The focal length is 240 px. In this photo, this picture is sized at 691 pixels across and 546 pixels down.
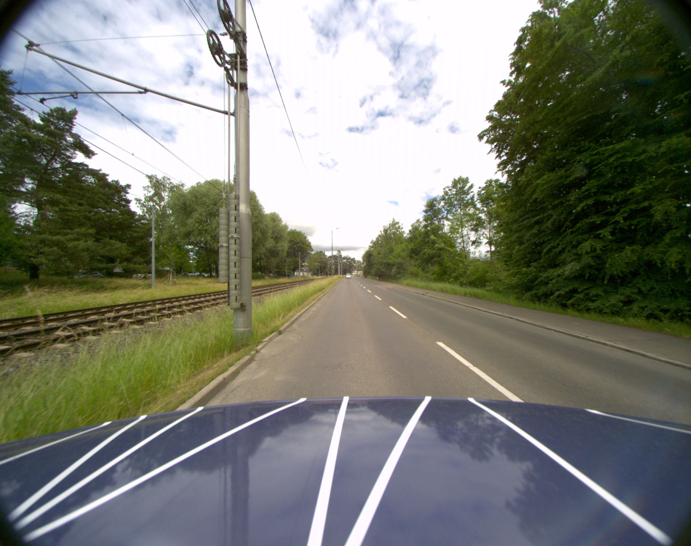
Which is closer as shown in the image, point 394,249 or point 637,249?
point 637,249

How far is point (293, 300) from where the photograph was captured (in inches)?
433

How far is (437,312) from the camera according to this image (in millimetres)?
10204

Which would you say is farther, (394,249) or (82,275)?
(394,249)

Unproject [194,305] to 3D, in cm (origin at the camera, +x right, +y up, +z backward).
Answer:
(-831, -163, -1320)

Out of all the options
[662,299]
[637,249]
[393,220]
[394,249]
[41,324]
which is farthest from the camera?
[393,220]

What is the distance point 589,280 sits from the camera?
958 cm

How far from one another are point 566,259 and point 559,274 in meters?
0.63

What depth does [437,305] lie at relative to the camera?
1268 centimetres

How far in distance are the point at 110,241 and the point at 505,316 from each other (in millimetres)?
38361

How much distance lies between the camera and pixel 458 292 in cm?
1685

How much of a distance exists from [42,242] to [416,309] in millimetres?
25619

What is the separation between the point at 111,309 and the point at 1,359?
856cm

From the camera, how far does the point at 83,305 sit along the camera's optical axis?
12811mm

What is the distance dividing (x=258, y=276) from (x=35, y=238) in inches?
1493

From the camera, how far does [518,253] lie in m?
12.6

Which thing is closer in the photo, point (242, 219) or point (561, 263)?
point (242, 219)

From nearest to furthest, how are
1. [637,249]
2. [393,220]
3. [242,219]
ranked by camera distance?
1. [242,219]
2. [637,249]
3. [393,220]

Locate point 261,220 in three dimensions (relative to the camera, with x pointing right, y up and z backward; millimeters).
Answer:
(-14188, 9145, -40130)

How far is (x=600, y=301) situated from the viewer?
8163 mm

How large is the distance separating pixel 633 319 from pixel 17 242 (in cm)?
3044

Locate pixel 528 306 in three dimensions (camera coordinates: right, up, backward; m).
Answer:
(7.81, -1.31, -10.44)

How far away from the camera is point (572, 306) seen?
842 cm
